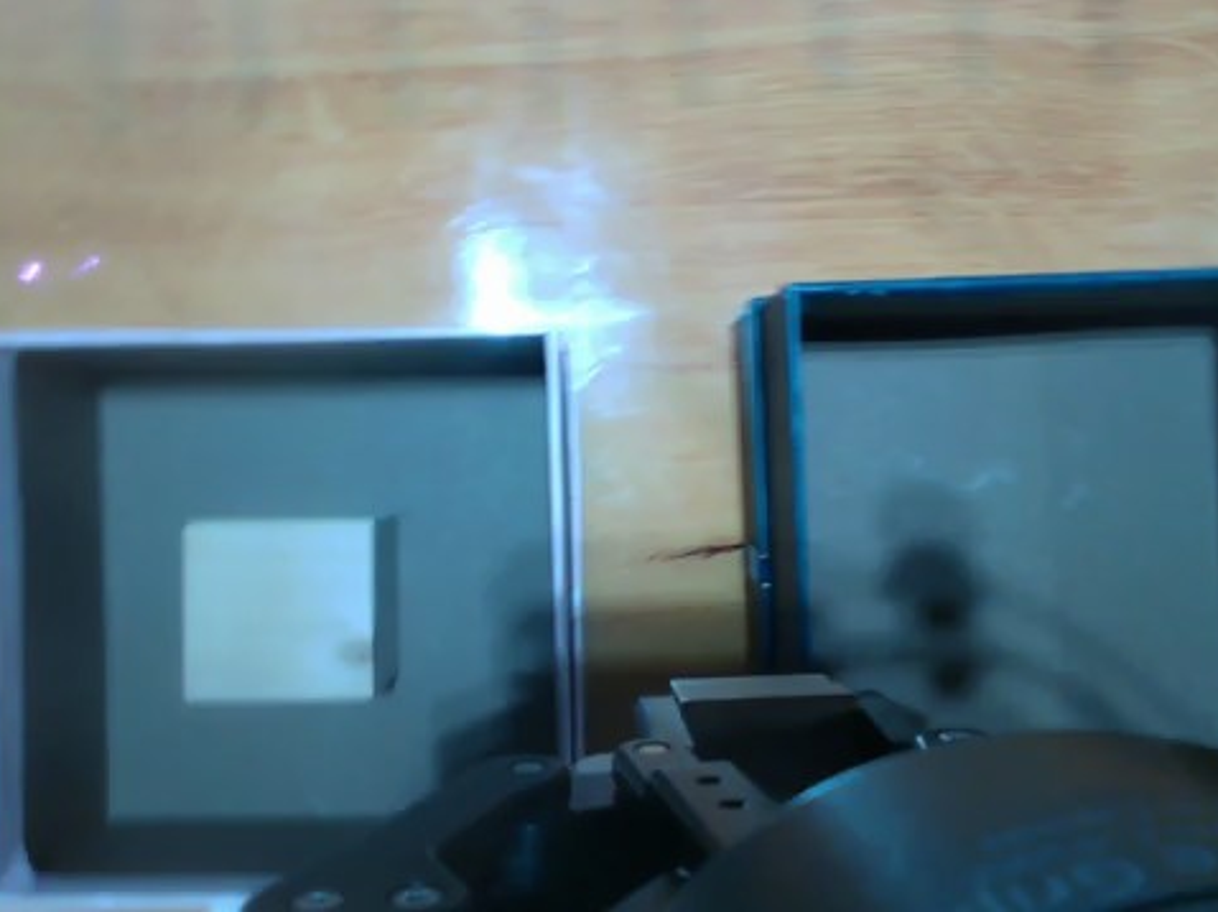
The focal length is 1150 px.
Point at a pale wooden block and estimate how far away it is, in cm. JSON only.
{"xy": [279, 571], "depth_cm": 30.6}
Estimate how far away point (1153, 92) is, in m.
0.368
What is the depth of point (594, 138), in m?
0.362
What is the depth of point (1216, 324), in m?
0.349
